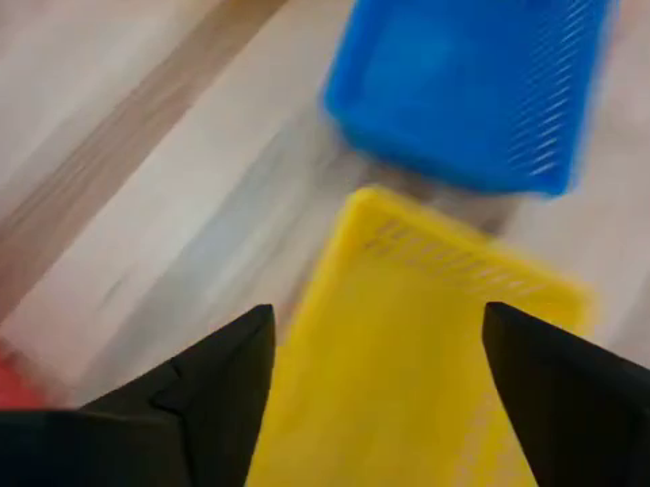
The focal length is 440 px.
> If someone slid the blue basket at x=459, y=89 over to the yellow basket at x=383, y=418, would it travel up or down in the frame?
Down.
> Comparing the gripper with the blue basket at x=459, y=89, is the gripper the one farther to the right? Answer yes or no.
No.
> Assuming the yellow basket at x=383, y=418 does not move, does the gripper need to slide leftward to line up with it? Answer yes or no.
No.
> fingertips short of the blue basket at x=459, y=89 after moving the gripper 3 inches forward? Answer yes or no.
Yes.
